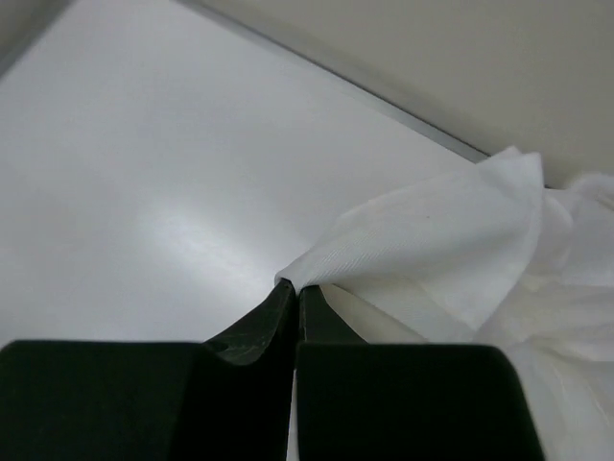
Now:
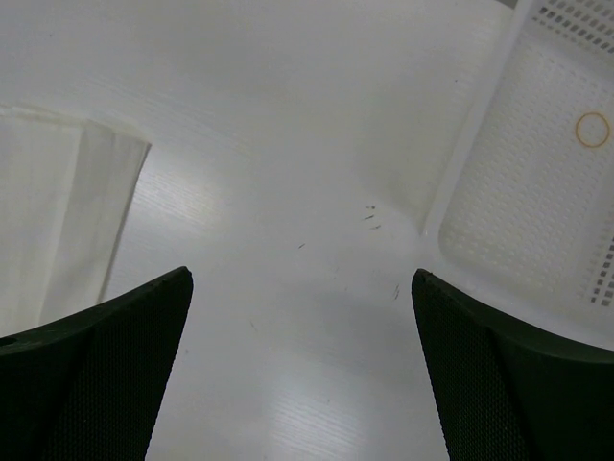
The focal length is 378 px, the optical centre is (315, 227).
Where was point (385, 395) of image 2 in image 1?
out of view
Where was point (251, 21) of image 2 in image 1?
[350, 203]
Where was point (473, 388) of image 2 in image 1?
on the gripper
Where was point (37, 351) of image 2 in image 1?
on the gripper
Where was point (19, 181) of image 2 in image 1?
[175, 291]
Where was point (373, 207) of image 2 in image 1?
hidden
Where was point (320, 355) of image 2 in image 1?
out of view
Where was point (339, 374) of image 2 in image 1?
out of view
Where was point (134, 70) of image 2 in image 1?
[264, 228]
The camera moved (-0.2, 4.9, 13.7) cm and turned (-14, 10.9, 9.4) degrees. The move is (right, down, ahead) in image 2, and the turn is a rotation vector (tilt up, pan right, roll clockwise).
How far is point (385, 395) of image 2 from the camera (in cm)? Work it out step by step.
In image 1: out of view, so can't triangulate
Estimated depth ~ 41.3 cm
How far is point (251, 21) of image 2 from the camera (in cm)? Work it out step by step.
In image 1: (350, 203)
Lens distortion: small
Corrected for the turn = (350, 203) rotated by (14, -10.9, -9.4) degrees = (265, 107)
Parallax in y = 107 - 21 = 86 px
Pixels from centre = 107 - 227 = -120 px
Depth = (focal length * move down - pixels from centre * move ahead) / parallax = (378 * 4.9 - (-120) * 13.7) / 86 = (1852.2 - (-1644)) / 86 = 3496.2 / 86 = 40.7 cm
